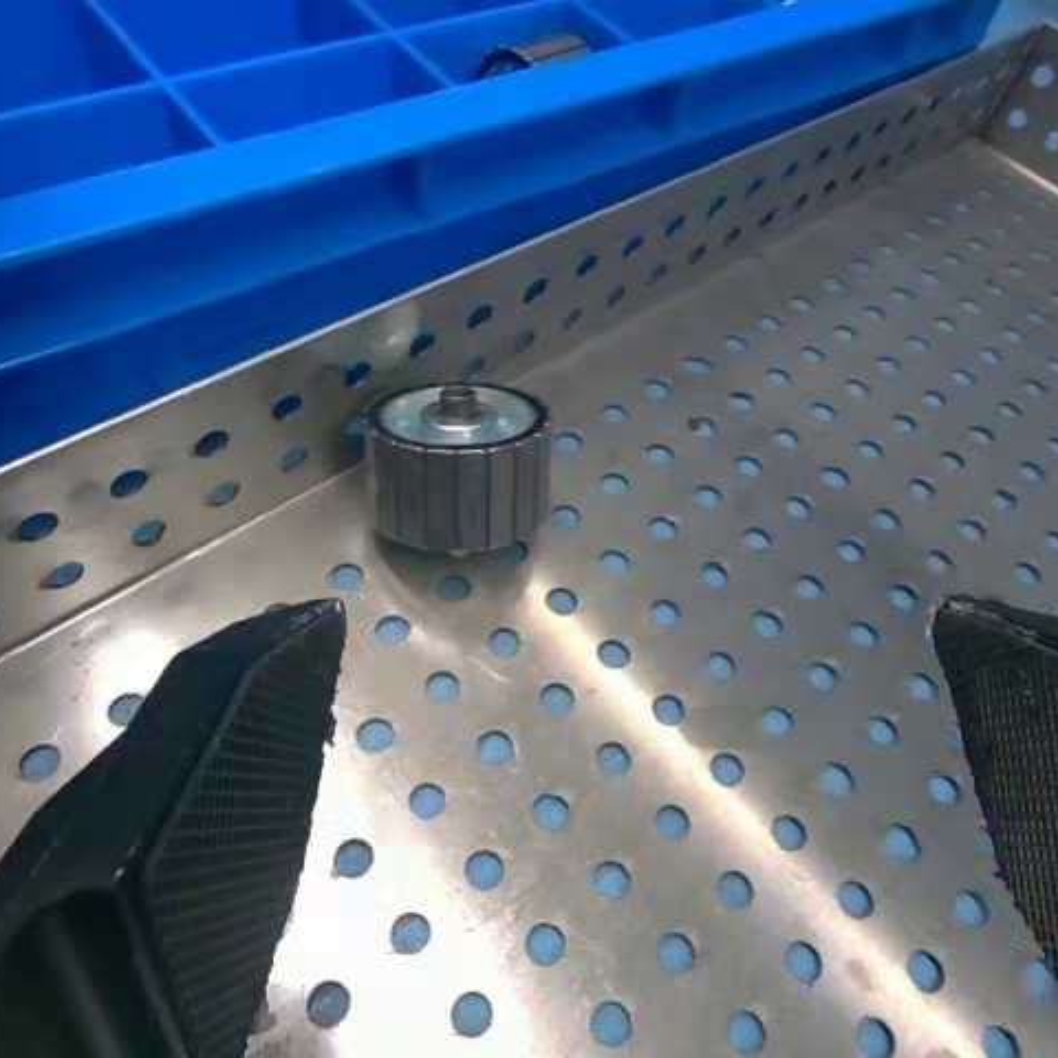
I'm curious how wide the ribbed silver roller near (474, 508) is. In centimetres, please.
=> 3.6 centimeters
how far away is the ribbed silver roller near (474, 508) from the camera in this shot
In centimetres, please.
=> 17.2 centimeters
